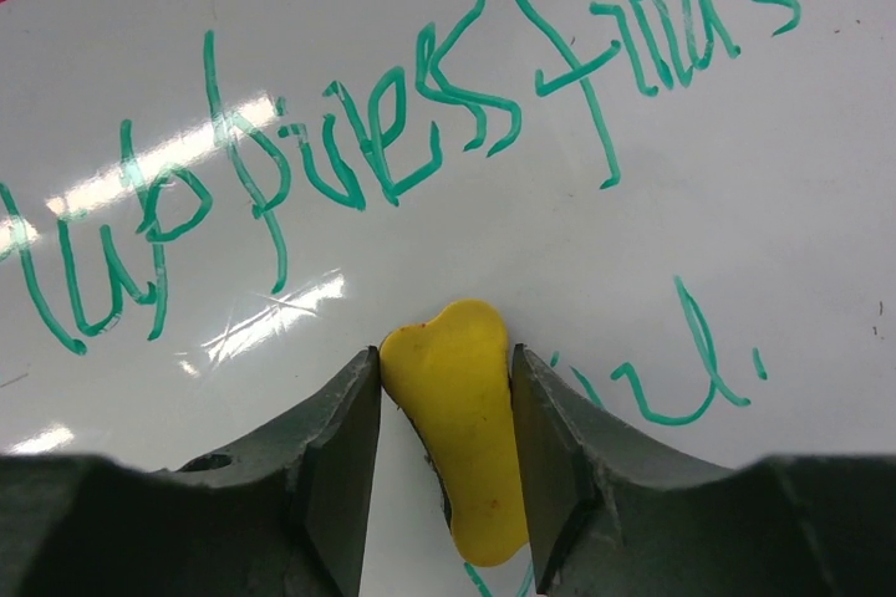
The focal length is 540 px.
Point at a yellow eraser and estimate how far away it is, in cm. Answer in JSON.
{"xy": [442, 355], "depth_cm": 14.4}
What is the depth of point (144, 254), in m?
0.158
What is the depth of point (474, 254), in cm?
16.9
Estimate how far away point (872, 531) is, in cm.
3.2
